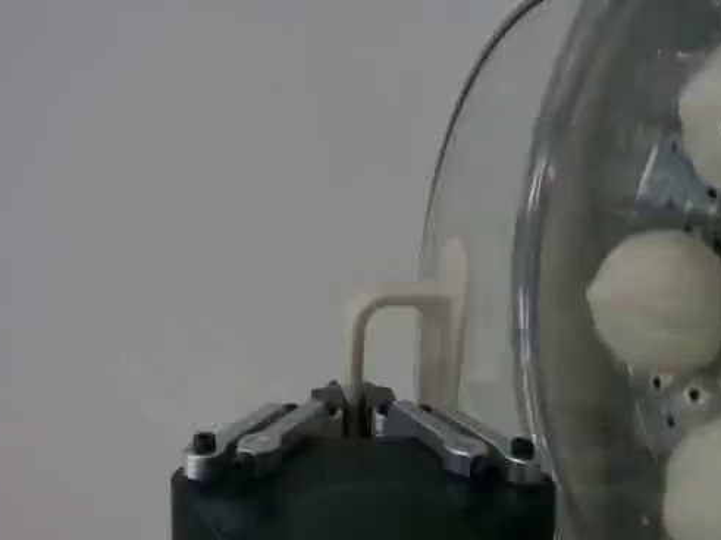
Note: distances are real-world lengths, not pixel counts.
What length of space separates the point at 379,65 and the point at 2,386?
551mm

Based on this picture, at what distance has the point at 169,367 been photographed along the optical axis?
21.01 inches

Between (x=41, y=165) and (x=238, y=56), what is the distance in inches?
9.36

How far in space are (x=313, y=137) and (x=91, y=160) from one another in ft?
0.77

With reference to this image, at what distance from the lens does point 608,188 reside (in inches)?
11.95

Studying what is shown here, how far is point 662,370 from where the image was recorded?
0.25 meters

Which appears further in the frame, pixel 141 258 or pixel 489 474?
pixel 141 258

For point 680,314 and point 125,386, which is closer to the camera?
point 680,314

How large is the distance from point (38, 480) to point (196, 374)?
23.6 cm

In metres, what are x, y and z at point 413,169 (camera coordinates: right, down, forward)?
(0.054, -0.105, 0.509)

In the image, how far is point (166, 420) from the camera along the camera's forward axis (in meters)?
0.55

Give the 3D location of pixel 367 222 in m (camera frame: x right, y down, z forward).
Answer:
(0.007, -0.051, 0.518)

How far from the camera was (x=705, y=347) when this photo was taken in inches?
9.25

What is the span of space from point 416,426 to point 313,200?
38.8 cm

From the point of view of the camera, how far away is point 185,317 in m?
0.52

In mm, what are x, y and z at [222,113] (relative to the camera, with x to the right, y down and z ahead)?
(-142, -160, 486)

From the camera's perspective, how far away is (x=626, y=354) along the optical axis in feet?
0.85

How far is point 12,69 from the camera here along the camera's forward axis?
46.6 centimetres

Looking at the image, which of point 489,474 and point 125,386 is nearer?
point 489,474

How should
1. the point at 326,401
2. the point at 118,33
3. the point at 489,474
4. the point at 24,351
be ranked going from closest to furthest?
the point at 489,474 → the point at 326,401 → the point at 118,33 → the point at 24,351

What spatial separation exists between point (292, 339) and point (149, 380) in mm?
172

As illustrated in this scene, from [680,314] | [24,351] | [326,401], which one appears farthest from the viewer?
[24,351]

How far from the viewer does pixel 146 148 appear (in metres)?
0.49
